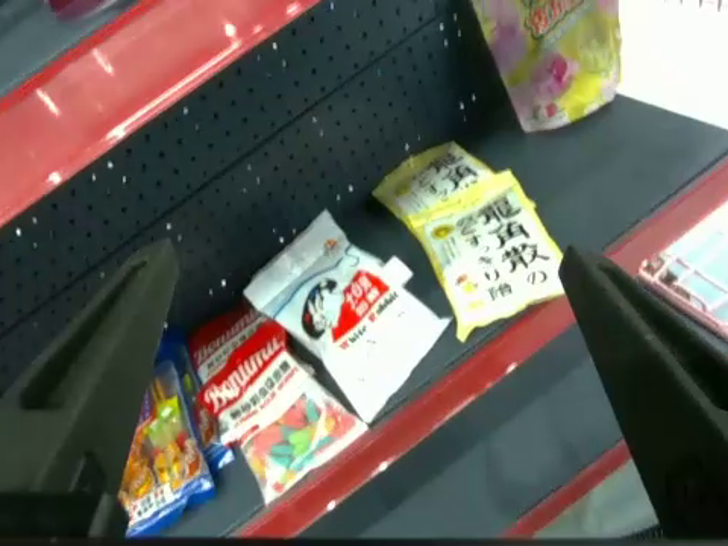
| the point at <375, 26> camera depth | 59.3 cm |
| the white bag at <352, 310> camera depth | 55.7 cm |
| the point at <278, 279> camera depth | 60.2 cm |
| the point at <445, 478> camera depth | 83.3 cm |
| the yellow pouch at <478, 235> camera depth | 57.7 cm |
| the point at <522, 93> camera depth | 65.3 cm |
